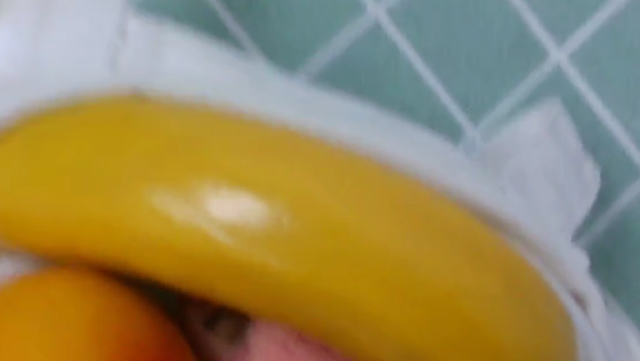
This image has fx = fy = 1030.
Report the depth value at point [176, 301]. 21.6 cm
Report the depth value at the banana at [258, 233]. 18.9 cm
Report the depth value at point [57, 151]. 20.3 cm
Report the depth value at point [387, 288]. 19.0 cm
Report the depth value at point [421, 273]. 19.1 cm
